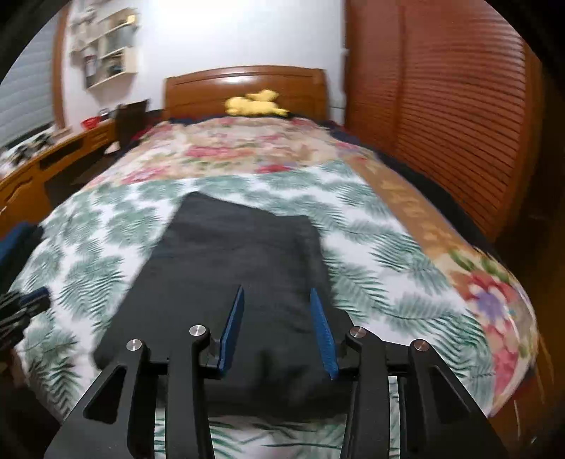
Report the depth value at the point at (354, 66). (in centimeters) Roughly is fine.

Close to 113 cm.

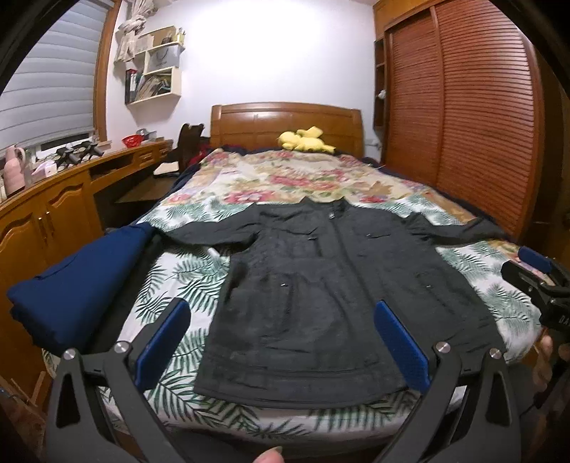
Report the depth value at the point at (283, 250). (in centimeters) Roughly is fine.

Close to 49 cm.

